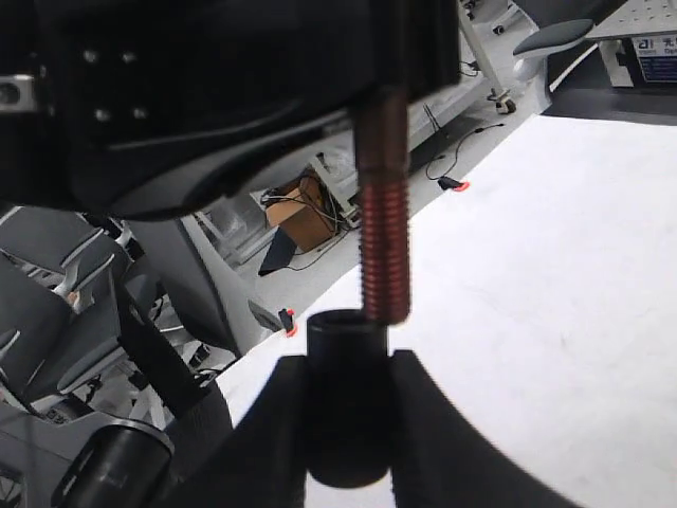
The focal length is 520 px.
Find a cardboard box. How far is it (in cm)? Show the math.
Pixel: (294, 214)
Edge pixels: (286, 194), (325, 240)
Size in the image = √((325 - 286)² + (240 - 194)²) = 60 px
Actual size ≈ 23.4 cm
Depth = focal length · actual size / size in the image = 520 · 23.4 / 60 = 202.8 cm
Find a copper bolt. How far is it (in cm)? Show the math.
Pixel: (382, 121)
Edge pixels: (380, 97), (383, 324)
Size in the image = √((383 - 380)² + (324 - 97)²) = 227 px
Actual size ≈ 4.4 cm
Depth = focal length · actual size / size in the image = 520 · 4.4 / 227 = 10.1 cm
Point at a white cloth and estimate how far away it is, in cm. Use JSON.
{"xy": [542, 325], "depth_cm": 44.6}
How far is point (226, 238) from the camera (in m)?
2.55
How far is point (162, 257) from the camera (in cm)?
109.7
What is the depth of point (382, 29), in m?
0.09
